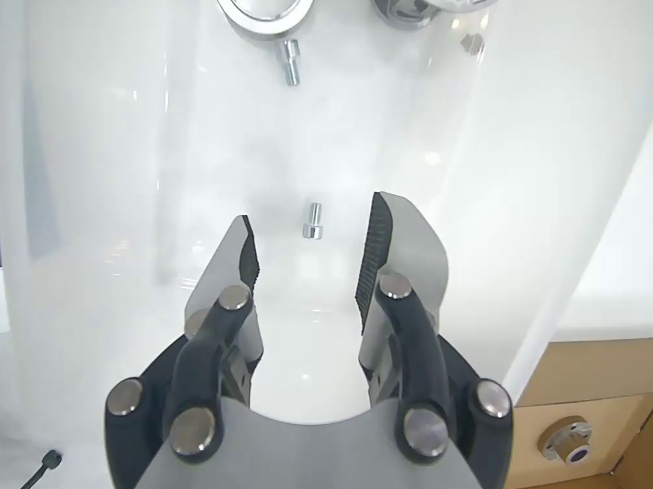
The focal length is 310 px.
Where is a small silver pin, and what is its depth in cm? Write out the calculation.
Position in the image: (311, 222)
Edge pixels: (312, 239), (316, 203)
Apparent size = √((316 − 312)² + (239 − 203)²) = 36 px
Real size ≈ 2.4 cm
Depth = focal length × real size ÷ apparent size = 310 × 2.4 ÷ 36 = 20.7 cm
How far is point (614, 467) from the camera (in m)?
0.31
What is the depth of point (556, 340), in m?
0.25
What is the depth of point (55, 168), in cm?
17.4
